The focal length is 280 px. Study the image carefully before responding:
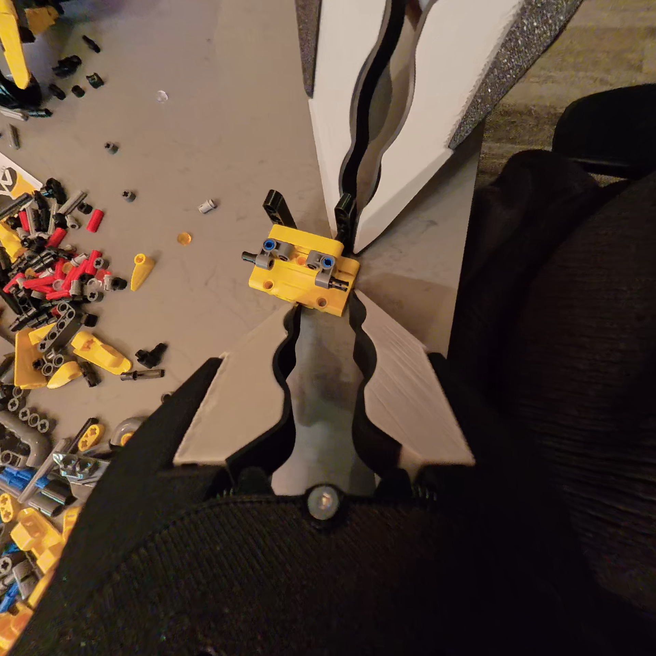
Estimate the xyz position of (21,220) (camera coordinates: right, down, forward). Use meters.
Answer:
(-0.214, -0.075, 0.192)

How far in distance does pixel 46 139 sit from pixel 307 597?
326mm

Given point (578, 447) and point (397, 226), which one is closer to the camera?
point (578, 447)

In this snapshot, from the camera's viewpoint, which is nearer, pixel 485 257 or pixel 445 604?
pixel 445 604

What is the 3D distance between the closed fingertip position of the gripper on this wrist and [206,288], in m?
0.08

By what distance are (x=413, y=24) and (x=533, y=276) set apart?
0.13 meters

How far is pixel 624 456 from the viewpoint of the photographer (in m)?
0.10

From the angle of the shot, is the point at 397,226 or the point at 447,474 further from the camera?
the point at 397,226

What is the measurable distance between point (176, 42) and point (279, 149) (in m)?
0.14

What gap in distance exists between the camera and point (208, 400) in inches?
3.06

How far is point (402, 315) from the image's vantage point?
0.15 meters

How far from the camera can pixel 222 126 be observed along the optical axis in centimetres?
18.9

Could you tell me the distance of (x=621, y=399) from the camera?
0.11 meters

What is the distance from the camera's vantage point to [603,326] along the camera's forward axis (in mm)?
120

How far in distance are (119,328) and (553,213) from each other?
272 mm

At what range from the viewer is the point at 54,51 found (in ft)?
0.75

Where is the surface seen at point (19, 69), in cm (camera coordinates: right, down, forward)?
(-21.4, -17.9, 19.1)

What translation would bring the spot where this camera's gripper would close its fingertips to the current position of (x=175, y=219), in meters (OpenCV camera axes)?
(-0.099, -0.056, 0.027)

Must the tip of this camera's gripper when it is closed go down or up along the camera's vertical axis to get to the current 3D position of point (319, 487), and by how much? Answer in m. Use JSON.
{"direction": "down", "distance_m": 0.046}

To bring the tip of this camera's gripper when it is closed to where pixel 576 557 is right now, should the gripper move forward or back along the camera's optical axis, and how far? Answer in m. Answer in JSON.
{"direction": "back", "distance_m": 0.104}

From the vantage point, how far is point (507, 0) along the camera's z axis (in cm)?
7.7

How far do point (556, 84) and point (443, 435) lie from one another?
1.44m

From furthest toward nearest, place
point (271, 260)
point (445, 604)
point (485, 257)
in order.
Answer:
point (485, 257) → point (271, 260) → point (445, 604)

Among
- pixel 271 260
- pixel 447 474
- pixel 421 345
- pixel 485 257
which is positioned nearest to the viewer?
pixel 447 474

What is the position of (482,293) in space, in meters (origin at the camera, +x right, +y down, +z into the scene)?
(0.086, -0.019, 0.154)

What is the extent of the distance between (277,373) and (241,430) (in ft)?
0.07

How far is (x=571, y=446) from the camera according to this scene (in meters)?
0.12
